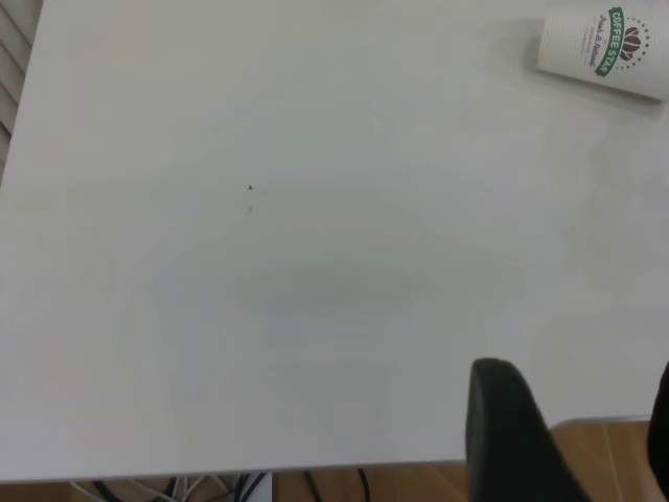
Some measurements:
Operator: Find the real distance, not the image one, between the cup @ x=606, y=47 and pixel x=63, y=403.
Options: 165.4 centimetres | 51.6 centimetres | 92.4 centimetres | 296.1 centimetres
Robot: 51.6 centimetres
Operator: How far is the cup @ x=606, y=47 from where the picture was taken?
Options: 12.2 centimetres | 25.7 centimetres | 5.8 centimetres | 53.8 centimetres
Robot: 53.8 centimetres
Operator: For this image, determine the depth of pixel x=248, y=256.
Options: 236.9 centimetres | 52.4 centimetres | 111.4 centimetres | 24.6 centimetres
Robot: 52.4 centimetres
